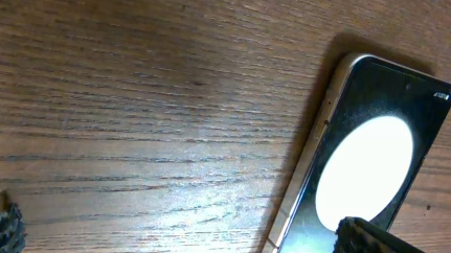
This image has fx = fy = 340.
**Do you know how far the fingertips are from the phone at (386, 105)? Give it in centimetres.**
~9.6 centimetres

